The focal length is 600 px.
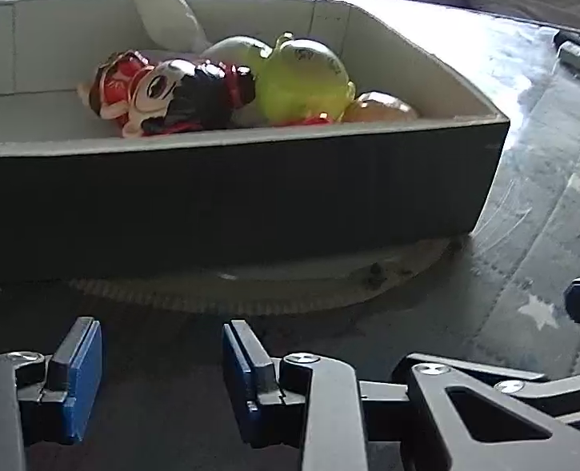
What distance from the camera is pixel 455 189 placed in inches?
11.57

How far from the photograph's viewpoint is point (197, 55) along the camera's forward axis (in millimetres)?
349

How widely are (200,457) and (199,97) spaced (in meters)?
0.178

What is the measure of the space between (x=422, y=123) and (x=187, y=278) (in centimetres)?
12.7

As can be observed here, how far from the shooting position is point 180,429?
20.4cm

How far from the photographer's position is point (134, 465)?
0.618ft

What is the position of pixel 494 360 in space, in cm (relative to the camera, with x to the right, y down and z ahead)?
(9.4, 5.7, 25.6)

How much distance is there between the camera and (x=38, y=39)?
0.344 metres

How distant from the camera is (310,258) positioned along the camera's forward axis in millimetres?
286

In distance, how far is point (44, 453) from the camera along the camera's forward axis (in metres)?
0.183

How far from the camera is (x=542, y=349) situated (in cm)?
26.6

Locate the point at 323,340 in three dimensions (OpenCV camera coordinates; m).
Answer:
(0.015, 0.044, 0.250)

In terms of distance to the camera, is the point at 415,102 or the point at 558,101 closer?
the point at 415,102

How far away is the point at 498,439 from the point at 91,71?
0.358 meters

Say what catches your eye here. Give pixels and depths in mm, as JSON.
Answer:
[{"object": "box", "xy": [199, 187], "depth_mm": 232}]

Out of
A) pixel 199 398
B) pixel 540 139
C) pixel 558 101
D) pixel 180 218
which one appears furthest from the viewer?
pixel 558 101

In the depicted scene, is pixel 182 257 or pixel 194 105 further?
pixel 194 105

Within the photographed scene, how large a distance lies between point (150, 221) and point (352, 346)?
3.94 inches
